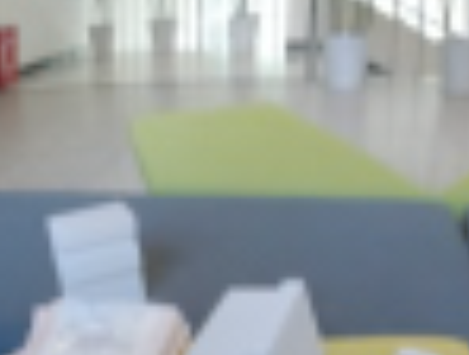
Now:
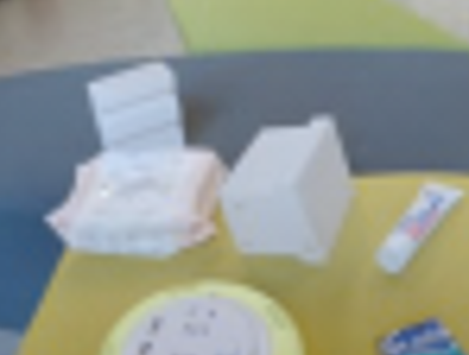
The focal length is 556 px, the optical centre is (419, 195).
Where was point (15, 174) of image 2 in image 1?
out of view
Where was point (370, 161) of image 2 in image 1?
[338, 322]
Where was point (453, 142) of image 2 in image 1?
[422, 299]
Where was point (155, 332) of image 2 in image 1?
out of view
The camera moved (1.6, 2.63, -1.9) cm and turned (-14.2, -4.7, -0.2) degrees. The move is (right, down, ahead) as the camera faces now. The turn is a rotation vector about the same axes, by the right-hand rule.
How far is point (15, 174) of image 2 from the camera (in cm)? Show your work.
Match in image 1: out of view, so can't triangulate
Depth by eye ~ 62.1 cm
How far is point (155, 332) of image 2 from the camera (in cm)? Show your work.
Match in image 1: out of view, so can't triangulate
Depth by eye ~ 31.2 cm
